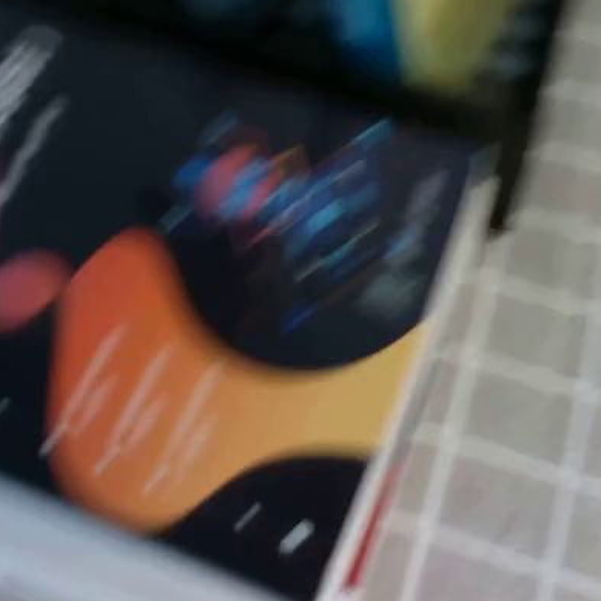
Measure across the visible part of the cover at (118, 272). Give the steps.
True span ~ 16.0 cm
Edge pixels: (45, 490), (193, 52)
Span in pixels = sqrt((193 - 45)**2 + (490 - 52)**2) = 462 px
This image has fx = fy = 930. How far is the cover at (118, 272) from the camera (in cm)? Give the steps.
Depth = focal length * true span / span in pixels = 930 * 16.0 / 462 = 32.2 cm
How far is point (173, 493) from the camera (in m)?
0.27
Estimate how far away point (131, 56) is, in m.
0.34
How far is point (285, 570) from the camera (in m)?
0.27
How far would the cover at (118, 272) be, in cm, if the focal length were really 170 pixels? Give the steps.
Depth = focal length * true span / span in pixels = 170 * 16.0 / 462 = 5.9 cm
